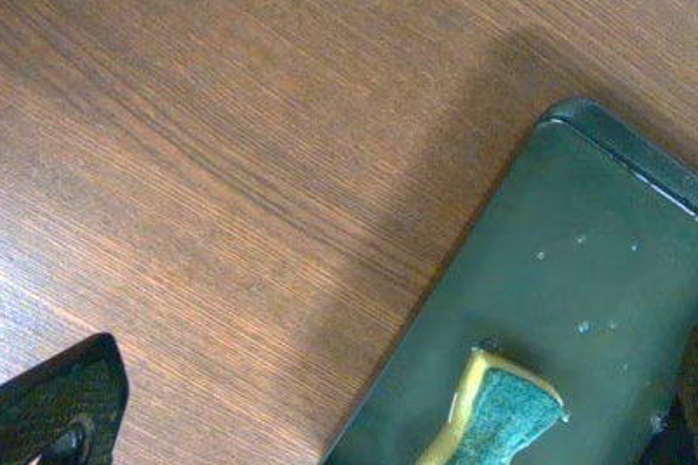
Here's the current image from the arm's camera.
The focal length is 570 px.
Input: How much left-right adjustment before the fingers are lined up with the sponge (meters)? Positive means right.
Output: 0.056
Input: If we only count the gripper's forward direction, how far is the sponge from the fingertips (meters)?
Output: 0.152
